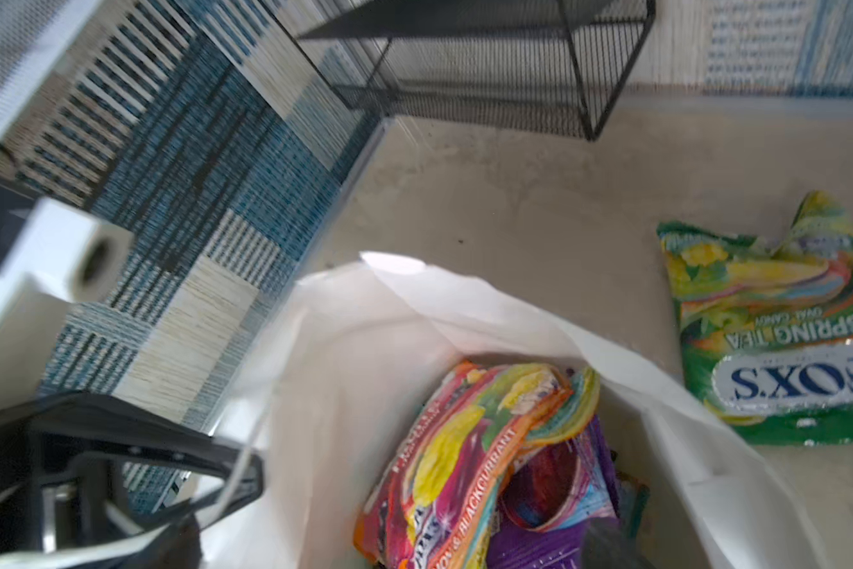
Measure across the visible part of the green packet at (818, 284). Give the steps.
Real size: about 16.3 cm
Edges: (802, 199), (848, 443)
Size in the image = sqrt((848 - 802)^2 + (443 - 199)^2) = 248 px
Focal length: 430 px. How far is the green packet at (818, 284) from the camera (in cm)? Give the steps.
Depth = focal length * real size / size in the image = 430 * 16.3 / 248 = 28.3 cm
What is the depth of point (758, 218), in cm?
35.4
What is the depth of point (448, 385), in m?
0.249
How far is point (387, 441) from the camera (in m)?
0.266
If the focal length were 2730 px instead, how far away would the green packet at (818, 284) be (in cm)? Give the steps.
Depth = focal length * real size / size in the image = 2730 * 16.3 / 248 = 179.4 cm
